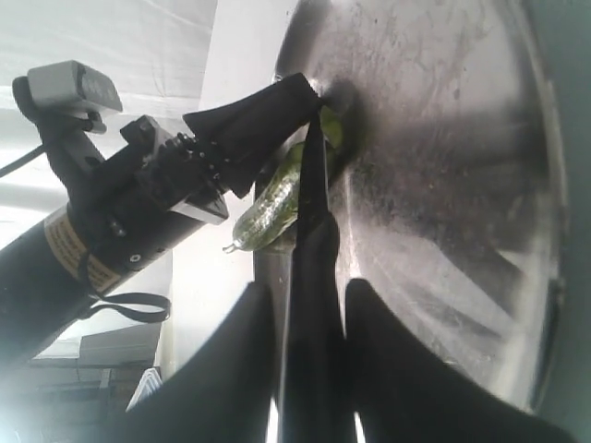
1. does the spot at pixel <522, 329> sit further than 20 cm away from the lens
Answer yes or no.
no
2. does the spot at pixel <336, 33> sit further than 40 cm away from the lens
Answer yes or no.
no
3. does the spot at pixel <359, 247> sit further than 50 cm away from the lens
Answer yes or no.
no
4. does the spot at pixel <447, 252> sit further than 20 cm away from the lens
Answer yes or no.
no
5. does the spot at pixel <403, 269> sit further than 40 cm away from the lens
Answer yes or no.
no
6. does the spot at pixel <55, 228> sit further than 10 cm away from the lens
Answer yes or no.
yes
